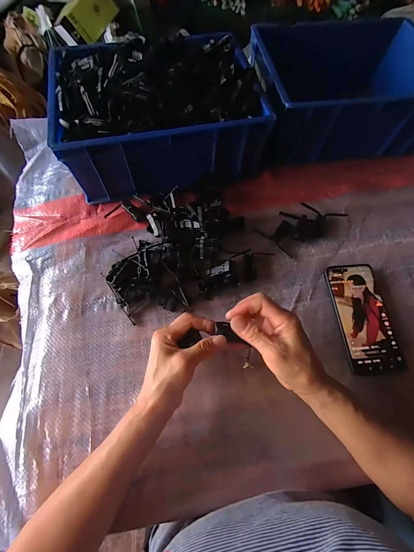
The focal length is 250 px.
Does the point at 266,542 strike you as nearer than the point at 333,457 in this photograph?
Yes

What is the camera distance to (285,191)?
1.564 ft

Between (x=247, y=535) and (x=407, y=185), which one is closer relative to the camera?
(x=247, y=535)

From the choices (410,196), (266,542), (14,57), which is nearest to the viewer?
(266,542)

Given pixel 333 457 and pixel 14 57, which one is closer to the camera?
pixel 333 457

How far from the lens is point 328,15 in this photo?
4.092 feet

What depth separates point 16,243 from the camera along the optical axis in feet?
1.440

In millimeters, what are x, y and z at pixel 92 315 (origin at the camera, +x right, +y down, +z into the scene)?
(-174, 60, 379)

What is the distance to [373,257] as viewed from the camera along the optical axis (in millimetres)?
426

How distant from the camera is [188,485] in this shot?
11.87 inches

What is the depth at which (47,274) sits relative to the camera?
0.409 m

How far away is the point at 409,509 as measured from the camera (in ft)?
0.843

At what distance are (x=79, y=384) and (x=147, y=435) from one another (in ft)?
0.448

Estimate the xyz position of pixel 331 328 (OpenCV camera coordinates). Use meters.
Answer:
(0.188, 0.080, 0.378)

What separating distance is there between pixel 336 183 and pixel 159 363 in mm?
473

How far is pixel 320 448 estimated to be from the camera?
0.314 metres

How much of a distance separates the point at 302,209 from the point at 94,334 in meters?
0.405

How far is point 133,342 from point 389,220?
1.630 ft

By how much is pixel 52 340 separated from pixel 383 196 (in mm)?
633

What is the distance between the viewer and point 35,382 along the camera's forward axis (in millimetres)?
343

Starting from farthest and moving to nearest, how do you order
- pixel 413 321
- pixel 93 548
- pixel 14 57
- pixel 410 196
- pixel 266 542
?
1. pixel 14 57
2. pixel 410 196
3. pixel 413 321
4. pixel 93 548
5. pixel 266 542

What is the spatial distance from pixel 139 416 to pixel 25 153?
1.933 ft

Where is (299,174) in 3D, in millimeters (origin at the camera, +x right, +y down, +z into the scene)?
(184, -203, 499)
